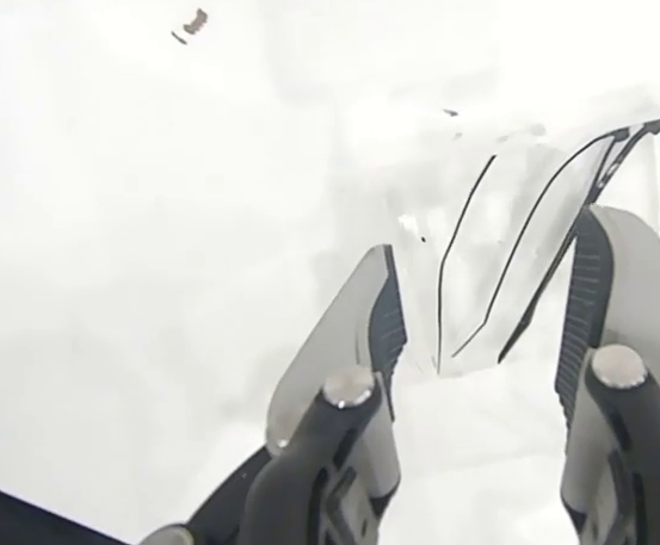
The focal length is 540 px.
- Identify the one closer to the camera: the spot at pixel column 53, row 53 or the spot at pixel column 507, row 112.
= spot at pixel column 507, row 112
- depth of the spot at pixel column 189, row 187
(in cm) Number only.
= 18.4
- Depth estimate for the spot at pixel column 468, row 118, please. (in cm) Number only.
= 15.2
